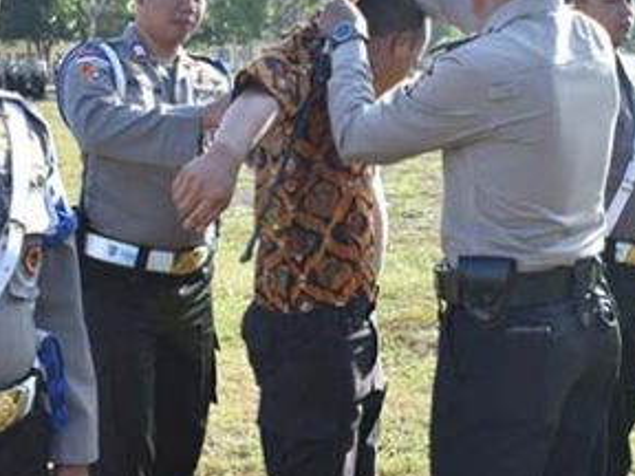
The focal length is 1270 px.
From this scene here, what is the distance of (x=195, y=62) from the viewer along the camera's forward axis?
406cm

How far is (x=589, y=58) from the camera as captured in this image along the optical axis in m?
2.83

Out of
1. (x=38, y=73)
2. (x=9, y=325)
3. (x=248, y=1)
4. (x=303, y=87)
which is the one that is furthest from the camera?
(x=248, y=1)

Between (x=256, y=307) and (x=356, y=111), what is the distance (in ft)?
2.04

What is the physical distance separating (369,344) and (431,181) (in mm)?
13218

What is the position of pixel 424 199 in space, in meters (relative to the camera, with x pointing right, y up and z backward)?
(1.20, 0.43, -14.30)

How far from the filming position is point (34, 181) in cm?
258

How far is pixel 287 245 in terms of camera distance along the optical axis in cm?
307

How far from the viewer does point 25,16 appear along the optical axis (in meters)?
47.9

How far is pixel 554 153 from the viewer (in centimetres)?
274

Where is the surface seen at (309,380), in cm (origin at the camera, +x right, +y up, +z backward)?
(-2, -34, -306)

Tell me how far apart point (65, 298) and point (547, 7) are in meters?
1.23

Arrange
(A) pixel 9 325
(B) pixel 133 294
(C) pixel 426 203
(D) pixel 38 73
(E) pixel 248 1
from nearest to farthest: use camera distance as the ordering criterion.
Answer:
1. (A) pixel 9 325
2. (B) pixel 133 294
3. (C) pixel 426 203
4. (D) pixel 38 73
5. (E) pixel 248 1

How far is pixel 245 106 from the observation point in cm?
289

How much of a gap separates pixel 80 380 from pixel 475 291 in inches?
34.6

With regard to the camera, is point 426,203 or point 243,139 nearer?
point 243,139

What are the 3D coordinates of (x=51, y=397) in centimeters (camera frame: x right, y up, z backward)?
(-55, -33, -264)

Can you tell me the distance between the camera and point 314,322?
3057mm

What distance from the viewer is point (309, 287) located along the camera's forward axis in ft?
10.0

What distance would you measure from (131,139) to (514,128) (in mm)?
1193

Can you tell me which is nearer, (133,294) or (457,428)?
(457,428)

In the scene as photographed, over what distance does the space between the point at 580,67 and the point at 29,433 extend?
1.40 meters
